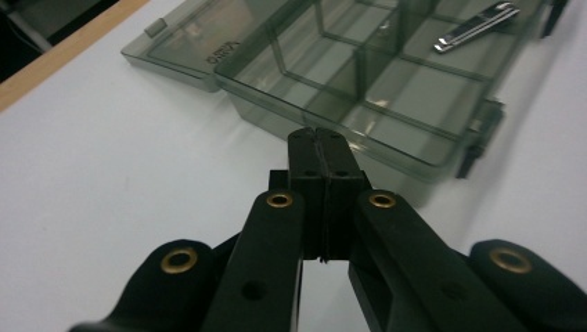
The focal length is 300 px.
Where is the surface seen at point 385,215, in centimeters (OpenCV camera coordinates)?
(2.2, 1.2, 7.2)

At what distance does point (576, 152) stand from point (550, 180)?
0.022 m

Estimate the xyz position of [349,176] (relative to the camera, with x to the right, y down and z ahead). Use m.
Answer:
(0.016, 0.003, 0.084)

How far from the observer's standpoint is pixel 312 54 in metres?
0.220

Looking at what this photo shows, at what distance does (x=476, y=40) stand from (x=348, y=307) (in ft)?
0.614

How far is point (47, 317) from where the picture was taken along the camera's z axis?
0.151 meters

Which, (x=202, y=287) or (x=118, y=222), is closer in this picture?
(x=202, y=287)

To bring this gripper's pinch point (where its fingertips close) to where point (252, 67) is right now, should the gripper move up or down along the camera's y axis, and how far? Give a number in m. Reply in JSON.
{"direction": "up", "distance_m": 0.065}

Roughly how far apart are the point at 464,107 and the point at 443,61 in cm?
4.0

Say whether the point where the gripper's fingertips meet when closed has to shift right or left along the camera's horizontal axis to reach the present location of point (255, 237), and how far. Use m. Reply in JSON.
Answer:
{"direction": "left", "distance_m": 0.018}

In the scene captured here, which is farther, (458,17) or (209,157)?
(458,17)

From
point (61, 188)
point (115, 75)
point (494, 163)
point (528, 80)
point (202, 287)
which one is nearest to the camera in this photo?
point (202, 287)

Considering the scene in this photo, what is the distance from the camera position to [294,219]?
71 millimetres

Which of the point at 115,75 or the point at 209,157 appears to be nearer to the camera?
the point at 209,157

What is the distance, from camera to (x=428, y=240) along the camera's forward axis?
0.063m

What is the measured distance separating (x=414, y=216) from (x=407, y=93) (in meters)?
0.132

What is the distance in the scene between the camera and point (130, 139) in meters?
0.212

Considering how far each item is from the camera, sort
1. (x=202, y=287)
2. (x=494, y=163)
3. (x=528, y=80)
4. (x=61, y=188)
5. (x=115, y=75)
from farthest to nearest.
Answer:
(x=115, y=75) > (x=61, y=188) > (x=528, y=80) > (x=494, y=163) > (x=202, y=287)

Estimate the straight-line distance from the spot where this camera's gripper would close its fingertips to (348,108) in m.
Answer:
0.077

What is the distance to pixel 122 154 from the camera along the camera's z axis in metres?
0.205

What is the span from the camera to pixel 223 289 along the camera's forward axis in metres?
0.051

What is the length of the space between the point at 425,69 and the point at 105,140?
22.5 centimetres

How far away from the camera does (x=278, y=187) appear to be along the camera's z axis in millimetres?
95

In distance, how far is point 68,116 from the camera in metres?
0.239

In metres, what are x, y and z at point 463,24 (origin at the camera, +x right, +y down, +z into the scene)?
(0.115, -0.097, 0.203)

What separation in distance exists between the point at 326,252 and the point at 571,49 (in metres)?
0.205

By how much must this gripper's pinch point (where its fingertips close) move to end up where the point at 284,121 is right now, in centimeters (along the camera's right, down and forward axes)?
(-1.5, -2.6, 5.0)
